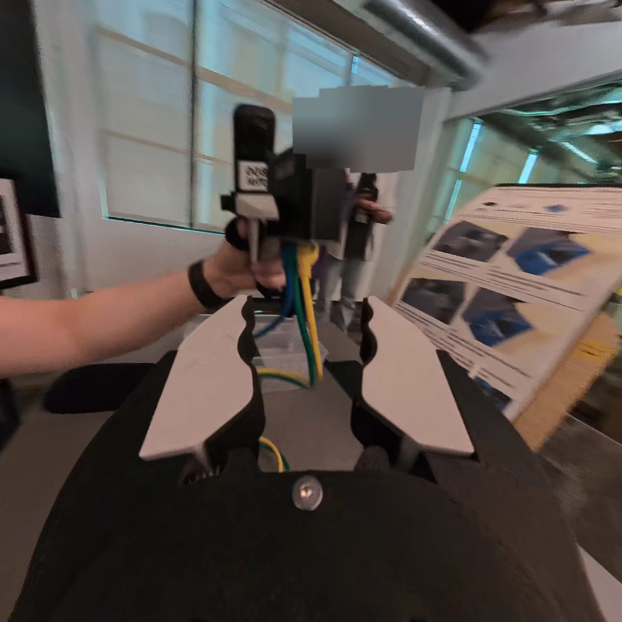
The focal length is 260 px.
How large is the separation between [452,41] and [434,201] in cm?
148.4

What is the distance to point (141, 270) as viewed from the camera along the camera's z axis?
260.5cm

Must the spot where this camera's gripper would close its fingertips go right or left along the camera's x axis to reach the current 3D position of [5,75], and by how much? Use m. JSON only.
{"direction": "left", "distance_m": 1.072}

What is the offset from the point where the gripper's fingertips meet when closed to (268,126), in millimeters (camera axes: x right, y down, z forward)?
(-43, -185, 126)

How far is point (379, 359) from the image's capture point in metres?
0.087

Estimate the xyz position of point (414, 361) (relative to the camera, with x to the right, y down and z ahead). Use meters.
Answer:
(0.034, 0.017, 0.086)

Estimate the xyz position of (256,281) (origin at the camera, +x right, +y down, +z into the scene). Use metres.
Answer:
(-0.066, -0.035, 0.314)

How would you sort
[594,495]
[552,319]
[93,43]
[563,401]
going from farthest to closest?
[93,43], [594,495], [552,319], [563,401]

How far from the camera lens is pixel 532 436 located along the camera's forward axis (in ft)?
1.050

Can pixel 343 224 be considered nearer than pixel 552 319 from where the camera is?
No

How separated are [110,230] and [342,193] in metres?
2.964

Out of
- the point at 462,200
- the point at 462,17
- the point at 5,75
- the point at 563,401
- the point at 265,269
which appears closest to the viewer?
the point at 265,269

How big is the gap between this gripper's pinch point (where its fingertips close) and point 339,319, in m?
2.291

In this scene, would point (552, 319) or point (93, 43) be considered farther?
point (93, 43)

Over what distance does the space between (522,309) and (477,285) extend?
0.254ft

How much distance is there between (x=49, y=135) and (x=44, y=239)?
59.89 inches

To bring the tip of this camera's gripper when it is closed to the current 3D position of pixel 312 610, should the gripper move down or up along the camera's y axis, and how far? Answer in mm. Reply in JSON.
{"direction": "down", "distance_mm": 50}

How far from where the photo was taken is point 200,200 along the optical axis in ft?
8.747

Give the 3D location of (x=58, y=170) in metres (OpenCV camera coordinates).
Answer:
(-1.932, -1.071, 1.994)

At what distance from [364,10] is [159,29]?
1647 mm

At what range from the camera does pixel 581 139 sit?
11.750 feet

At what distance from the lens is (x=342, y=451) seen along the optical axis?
46.7 cm

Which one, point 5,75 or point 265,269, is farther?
point 5,75

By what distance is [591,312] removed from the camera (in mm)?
314

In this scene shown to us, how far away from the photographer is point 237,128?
0.264m

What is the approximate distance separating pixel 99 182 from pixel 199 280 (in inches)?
108.53

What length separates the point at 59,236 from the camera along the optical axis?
2127 millimetres
